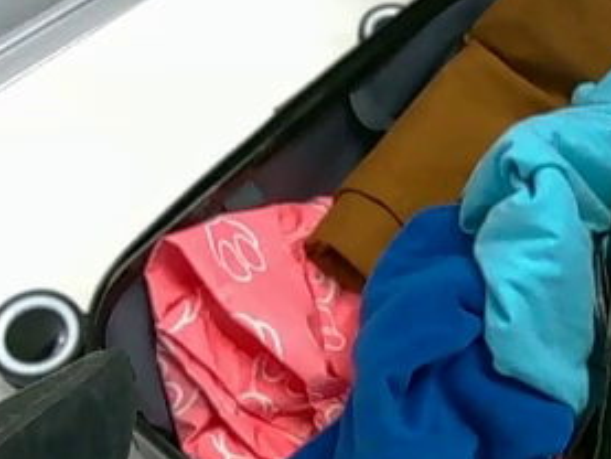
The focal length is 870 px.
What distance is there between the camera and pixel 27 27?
27.14 inches

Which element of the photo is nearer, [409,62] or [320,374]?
[320,374]

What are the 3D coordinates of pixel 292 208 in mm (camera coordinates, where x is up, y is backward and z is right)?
(12, -526, -7)

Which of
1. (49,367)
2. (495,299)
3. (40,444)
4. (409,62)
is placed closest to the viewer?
(40,444)

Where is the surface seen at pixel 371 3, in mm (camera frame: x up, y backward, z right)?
(188, -725, 56)

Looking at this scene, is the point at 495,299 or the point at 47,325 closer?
the point at 495,299

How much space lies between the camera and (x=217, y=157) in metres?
0.627

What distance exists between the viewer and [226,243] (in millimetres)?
476

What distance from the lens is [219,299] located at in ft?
1.480

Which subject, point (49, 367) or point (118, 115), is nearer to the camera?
point (49, 367)

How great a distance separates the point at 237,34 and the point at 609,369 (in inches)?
16.02

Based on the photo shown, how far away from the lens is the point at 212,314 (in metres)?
0.465

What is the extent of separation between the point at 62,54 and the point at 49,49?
0.015 m

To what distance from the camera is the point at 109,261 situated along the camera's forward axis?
22.68 inches

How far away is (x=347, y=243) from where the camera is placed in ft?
1.608

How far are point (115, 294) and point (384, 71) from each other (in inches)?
9.04

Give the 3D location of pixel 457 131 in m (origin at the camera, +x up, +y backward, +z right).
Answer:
(0.063, -0.552, 0.098)

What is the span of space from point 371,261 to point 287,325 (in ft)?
0.206

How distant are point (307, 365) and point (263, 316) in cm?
3.4

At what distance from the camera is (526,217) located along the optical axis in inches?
15.29

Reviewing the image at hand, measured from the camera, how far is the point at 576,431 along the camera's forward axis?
1.341 ft

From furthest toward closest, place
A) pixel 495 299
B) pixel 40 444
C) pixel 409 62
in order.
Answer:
1. pixel 409 62
2. pixel 495 299
3. pixel 40 444

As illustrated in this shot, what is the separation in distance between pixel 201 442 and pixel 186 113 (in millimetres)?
270
